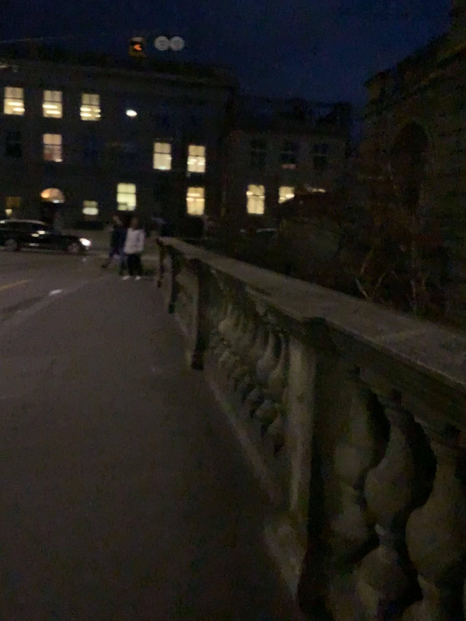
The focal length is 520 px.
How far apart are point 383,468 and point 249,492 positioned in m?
1.19

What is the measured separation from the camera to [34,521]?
2293 mm

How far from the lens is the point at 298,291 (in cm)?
208

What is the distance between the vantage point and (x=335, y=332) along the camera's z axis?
1.65 metres

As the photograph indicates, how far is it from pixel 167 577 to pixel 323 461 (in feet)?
2.44

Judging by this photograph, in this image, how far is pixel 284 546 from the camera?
6.69ft

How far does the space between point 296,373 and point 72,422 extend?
2119mm

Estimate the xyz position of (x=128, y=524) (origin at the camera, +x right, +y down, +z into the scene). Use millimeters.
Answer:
(-455, 970, 2291)

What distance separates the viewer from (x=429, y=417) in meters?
1.28

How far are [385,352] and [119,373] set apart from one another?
363cm

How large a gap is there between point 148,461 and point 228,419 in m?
0.70

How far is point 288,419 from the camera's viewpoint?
6.32 feet

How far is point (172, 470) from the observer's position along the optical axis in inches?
110

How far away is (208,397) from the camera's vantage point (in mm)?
4031

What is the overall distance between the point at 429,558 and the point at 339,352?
636 mm

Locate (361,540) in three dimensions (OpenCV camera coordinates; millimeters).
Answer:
(437, 801, 1756)

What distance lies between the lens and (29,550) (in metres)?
2.10

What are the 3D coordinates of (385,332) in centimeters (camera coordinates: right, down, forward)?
(41, 8, 138)
